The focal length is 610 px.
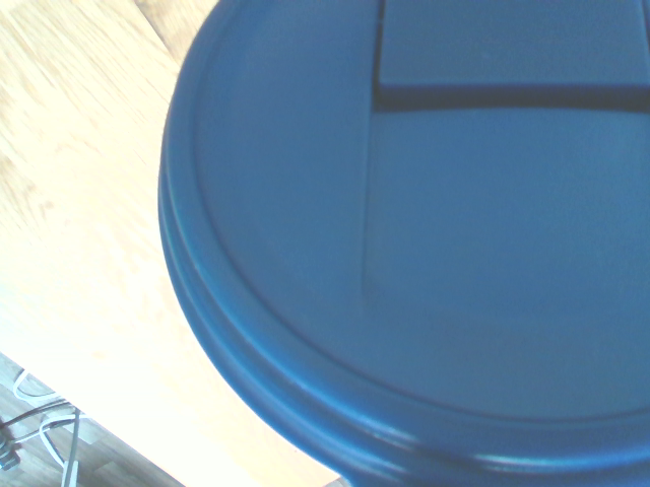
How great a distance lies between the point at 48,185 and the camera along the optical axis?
1.258ft

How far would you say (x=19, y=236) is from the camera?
1.312 ft

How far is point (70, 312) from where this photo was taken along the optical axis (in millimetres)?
447

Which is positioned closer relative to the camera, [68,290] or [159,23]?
[159,23]

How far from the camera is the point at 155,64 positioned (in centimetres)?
35.6

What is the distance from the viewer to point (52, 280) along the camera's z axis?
16.77 inches

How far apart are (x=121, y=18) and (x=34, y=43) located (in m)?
0.048

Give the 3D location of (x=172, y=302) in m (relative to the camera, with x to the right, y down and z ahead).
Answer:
(-0.115, 0.049, 0.462)

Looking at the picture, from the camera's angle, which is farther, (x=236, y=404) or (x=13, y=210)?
(x=236, y=404)

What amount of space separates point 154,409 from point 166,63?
0.306 metres

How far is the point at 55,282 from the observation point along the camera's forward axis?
16.84 inches

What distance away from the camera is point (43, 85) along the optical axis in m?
0.347

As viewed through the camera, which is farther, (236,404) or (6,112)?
(236,404)

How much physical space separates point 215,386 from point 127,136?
0.792 feet

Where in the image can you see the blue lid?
[427,233]

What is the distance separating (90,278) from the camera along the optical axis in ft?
1.421

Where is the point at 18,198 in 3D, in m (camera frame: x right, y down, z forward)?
(-0.190, -0.024, 0.384)

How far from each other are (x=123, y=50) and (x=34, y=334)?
227 millimetres
